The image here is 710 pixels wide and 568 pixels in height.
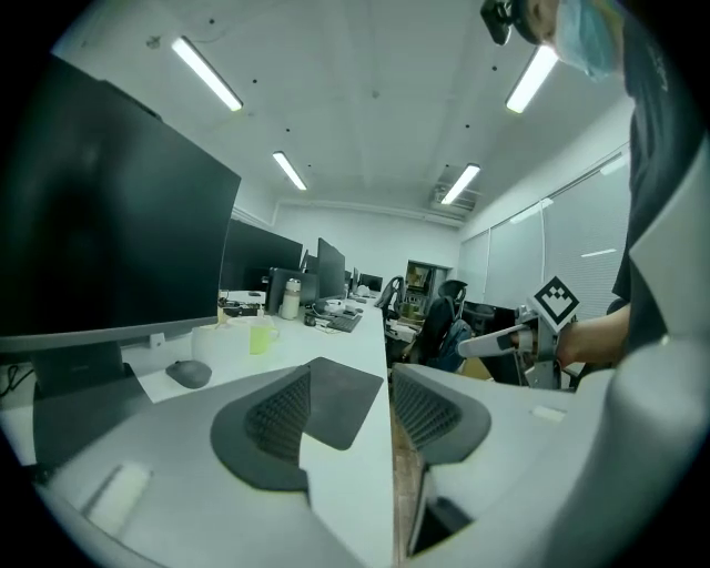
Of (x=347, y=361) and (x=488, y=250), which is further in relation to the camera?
(x=488, y=250)

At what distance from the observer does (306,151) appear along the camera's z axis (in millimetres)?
2779

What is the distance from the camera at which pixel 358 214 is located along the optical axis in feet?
13.111

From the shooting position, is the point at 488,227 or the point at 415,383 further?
the point at 488,227

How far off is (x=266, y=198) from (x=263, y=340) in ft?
14.500

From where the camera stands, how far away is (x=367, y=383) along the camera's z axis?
1.255 feet

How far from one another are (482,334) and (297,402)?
2289mm

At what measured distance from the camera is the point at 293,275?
0.925 meters

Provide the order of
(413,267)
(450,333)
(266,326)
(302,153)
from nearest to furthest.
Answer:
(266,326)
(450,333)
(302,153)
(413,267)

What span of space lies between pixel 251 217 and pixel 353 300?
3061 mm

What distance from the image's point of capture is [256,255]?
0.870 metres

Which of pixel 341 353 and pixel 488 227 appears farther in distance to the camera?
pixel 488 227

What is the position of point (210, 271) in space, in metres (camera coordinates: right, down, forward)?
(-0.276, -0.024, 0.260)

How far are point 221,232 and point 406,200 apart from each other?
4325 mm

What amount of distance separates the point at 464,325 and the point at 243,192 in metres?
4.289

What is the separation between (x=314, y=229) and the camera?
4.055 meters

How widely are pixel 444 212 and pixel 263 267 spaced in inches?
162.98

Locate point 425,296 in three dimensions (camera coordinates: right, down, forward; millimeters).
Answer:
(1788, 335, 4029)

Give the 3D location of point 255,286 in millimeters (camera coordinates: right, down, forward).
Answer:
(-577, 19, 892)

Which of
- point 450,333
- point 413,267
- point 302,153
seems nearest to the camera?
point 450,333

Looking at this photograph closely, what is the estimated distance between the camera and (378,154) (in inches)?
107.06

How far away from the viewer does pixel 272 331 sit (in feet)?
1.518

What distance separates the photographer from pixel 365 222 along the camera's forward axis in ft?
13.041
